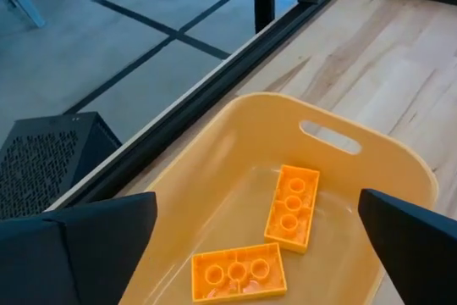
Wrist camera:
horizontal and vertical fingertip correction for the yellow blocks seen at (292,207):
3.6 centimeters to the right and 5.7 centimeters down
tool tip to the yellow blocks seen at (292,207) along axis:
9.2 centimeters
